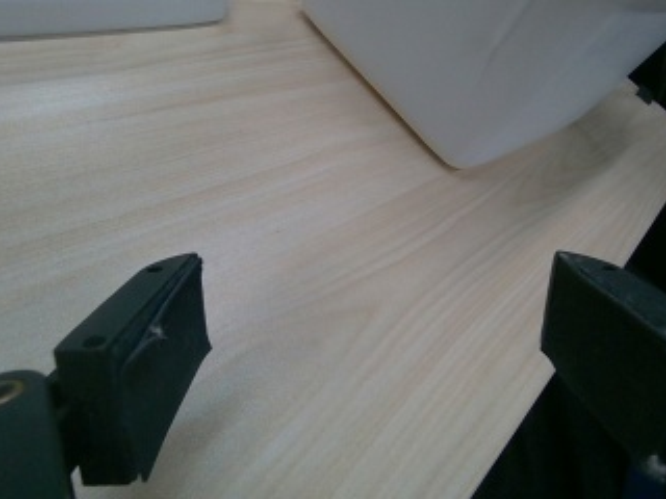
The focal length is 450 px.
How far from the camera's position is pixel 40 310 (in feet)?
0.485

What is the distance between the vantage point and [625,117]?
1.546ft

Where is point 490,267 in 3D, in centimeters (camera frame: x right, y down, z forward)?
(8.6, 1.0, 24.8)

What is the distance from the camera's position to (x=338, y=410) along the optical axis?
0.552ft

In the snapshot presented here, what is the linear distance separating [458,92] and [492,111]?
2.1 cm

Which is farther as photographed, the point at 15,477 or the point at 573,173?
the point at 573,173

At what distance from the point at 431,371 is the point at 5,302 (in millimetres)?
161

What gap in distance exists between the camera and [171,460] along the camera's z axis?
0.139 m

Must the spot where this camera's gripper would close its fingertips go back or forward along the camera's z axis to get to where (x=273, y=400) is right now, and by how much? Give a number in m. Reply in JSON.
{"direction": "forward", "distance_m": 0.047}

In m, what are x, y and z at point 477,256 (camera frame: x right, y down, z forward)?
(0.079, 0.004, 0.249)

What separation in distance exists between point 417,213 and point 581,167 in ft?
0.635

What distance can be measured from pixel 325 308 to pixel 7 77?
16.9 cm

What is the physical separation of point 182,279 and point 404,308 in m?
0.136

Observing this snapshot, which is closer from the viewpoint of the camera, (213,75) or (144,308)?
(144,308)

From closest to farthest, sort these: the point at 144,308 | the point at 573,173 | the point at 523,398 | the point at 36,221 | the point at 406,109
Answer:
1. the point at 144,308
2. the point at 36,221
3. the point at 523,398
4. the point at 406,109
5. the point at 573,173

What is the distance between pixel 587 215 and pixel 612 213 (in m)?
0.033

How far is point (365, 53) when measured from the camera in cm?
28.3

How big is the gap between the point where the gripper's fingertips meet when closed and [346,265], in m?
0.095

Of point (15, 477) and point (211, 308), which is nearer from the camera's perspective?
point (15, 477)

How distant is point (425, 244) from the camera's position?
0.238m

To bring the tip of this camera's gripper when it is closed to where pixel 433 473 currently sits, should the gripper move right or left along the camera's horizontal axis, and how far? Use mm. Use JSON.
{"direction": "right", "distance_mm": 29}

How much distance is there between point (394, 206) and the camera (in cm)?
24.5

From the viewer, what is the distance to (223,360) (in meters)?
0.162

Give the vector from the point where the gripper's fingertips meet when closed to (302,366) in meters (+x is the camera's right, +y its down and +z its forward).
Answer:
(-0.021, 0.037, 0.059)

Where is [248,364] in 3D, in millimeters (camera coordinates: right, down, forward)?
(-31, 42, 165)

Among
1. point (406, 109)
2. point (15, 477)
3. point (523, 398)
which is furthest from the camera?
point (406, 109)

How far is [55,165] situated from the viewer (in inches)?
7.04
